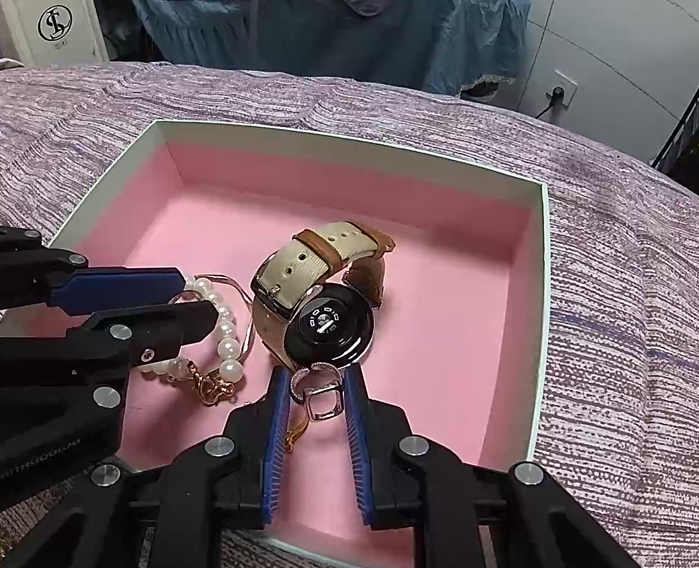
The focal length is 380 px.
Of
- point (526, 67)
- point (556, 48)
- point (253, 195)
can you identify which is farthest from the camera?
point (526, 67)

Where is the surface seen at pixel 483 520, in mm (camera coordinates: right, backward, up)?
(29, -63, -48)

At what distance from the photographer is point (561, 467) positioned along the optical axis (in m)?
0.12

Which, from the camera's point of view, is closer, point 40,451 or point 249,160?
point 40,451

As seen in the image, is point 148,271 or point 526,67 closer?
point 148,271

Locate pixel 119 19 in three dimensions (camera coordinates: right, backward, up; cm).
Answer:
(-98.7, -112.2, 117.4)

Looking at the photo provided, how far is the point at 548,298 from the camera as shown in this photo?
108mm

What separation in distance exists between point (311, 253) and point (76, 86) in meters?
0.41

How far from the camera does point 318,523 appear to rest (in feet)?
0.38

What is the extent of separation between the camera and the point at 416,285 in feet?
0.55

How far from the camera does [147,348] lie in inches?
4.08

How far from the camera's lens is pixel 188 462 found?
69 millimetres

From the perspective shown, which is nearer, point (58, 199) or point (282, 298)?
point (282, 298)

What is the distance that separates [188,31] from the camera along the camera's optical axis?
87.4 centimetres

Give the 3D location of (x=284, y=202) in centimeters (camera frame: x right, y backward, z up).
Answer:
(-3.4, -19.3, 4.3)

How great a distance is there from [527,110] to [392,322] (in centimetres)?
121.1

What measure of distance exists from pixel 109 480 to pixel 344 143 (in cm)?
14.7

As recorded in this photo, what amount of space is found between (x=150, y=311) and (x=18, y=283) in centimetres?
5.2

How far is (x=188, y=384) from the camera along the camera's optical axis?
5.70 inches

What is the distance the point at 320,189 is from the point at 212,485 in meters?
0.14

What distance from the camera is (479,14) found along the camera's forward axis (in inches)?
22.40

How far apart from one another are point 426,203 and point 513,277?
0.170ft

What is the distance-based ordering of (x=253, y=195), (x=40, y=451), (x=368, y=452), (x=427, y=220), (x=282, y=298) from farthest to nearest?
1. (x=253, y=195)
2. (x=427, y=220)
3. (x=282, y=298)
4. (x=368, y=452)
5. (x=40, y=451)
